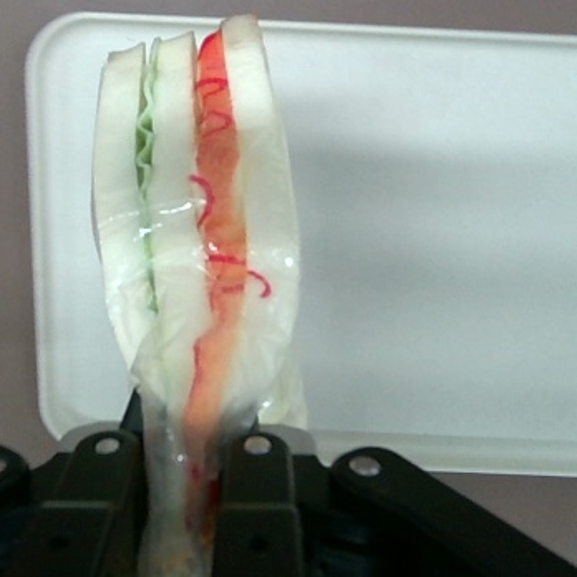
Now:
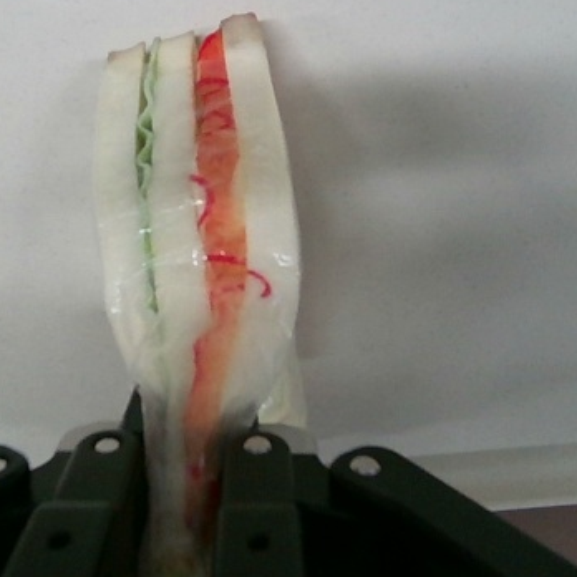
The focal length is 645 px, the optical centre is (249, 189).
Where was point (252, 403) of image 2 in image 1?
moved
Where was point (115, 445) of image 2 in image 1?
on the gripper
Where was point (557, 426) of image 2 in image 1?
[525, 428]
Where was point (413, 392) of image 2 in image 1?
[445, 394]
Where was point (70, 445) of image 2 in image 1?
on the gripper
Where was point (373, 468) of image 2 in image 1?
on the gripper
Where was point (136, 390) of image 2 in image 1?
on the gripper
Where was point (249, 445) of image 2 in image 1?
on the gripper
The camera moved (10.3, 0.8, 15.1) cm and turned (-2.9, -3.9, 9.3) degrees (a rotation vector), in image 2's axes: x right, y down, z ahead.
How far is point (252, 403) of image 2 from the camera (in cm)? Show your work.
In image 1: it moved, so can't triangulate
Depth by eye ≈ 12.9 cm
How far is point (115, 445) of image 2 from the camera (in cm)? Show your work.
In image 1: it moves with the camera, so can't triangulate
Depth by eye ≈ 11.7 cm
